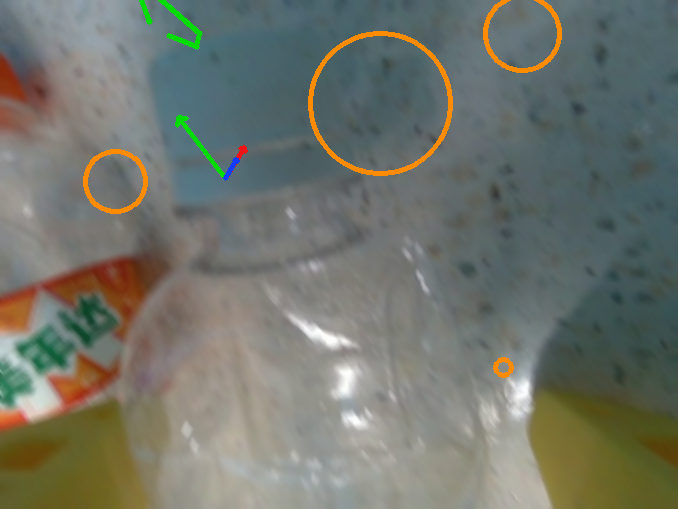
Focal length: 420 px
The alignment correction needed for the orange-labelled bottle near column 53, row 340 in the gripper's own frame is 7.3 cm left and 0.9 cm up.
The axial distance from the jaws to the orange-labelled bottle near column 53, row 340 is 1.5 cm.
